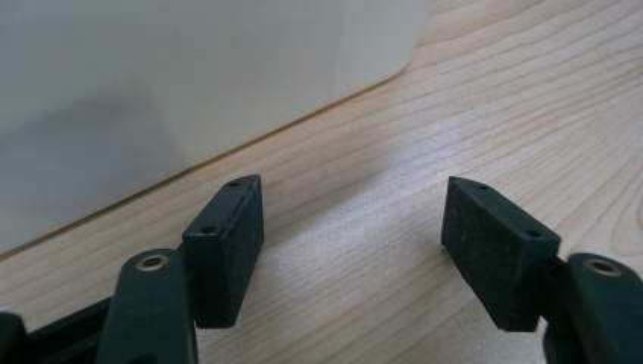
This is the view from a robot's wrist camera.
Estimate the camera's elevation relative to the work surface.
It's 10.3 centimetres up.

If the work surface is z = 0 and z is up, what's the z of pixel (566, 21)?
Its height is 0.0 centimetres.

